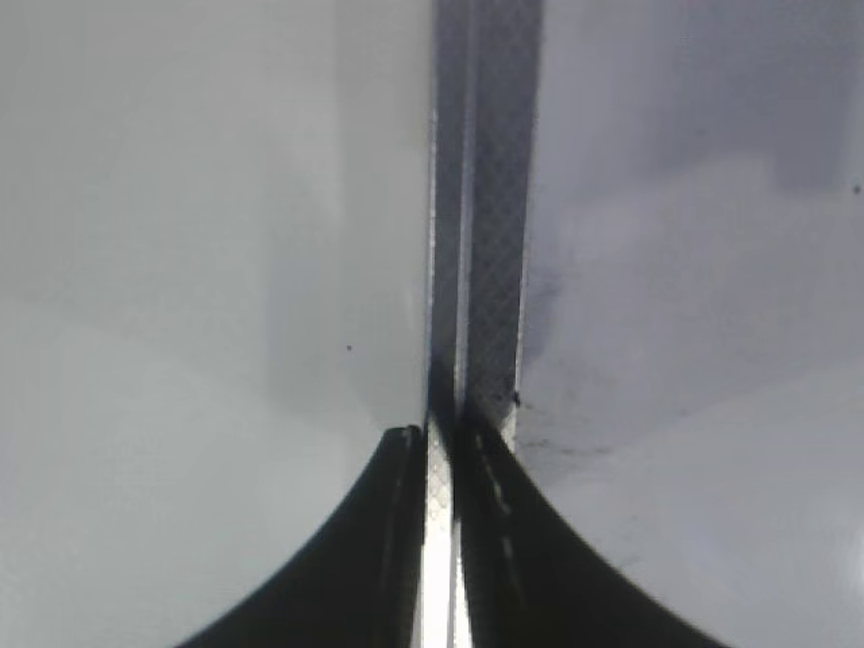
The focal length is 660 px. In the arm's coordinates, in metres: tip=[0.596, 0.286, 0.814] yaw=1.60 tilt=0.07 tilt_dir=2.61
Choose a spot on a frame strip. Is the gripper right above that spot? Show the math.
Frame strip: at (439, 438)
Going straight down, the gripper lands at: (444, 465)
Gap right in the picture: about -0.001 m
Gap up in the picture: about 0.006 m
Picture right, in the arm's axes = (cos(yaw), sin(yaw)) = (cos(1.60), sin(1.60)) = (-0.029, 1.000)
Picture up, in the arm's axes = (-sin(yaw), cos(yaw)) = (-1.000, -0.029)
Move = gap right * picture right + gap up * picture up = -0.001 * (-0.029, 1.000) + 0.006 * (-1.000, -0.029) = (-0.006, -0.001) m
New position = tip + move = (0.596, 0.286) + (-0.006, -0.001) = (0.590, 0.285) m
Distance to move = sqrt((-0.006)^2 + (-0.001)^2) = 0.006 m
Lined up (within 0.02 m)? 0.006 < 0.02, so yes
